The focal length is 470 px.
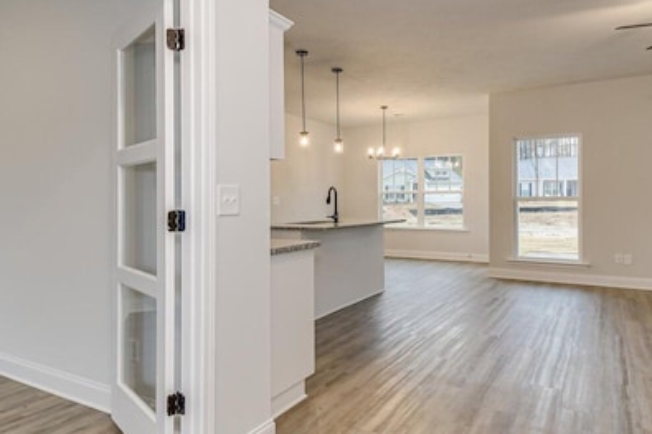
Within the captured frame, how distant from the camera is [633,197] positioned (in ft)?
20.0

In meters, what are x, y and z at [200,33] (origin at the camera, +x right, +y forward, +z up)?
(-0.50, 1.87, 0.74)

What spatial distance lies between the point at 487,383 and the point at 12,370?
3105 millimetres

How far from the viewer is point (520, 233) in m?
6.97

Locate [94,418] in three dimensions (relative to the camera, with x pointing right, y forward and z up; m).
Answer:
(-1.24, 2.71, -1.08)

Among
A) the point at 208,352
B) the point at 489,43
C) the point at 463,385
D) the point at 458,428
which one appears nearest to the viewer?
the point at 208,352

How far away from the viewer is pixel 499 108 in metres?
6.93

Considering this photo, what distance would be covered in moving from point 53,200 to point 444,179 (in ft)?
24.2

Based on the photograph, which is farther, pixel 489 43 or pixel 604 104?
pixel 604 104

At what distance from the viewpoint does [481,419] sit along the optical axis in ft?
8.62

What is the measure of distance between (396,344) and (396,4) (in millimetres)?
2783

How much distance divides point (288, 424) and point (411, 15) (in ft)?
10.6

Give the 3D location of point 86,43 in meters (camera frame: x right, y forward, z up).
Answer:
(-1.41, 2.77, 1.03)

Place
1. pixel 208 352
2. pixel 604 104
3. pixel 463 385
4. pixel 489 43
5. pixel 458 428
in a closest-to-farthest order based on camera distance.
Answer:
pixel 208 352 < pixel 458 428 < pixel 463 385 < pixel 489 43 < pixel 604 104

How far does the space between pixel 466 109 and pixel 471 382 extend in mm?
6051

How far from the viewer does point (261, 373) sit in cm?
227

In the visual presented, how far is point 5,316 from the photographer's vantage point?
331cm

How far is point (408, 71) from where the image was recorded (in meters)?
5.72

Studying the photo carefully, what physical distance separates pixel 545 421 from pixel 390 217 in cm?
721

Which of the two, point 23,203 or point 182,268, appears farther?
point 23,203

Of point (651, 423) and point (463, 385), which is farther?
point (463, 385)

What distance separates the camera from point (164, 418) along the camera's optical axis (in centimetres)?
206

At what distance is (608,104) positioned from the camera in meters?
6.16
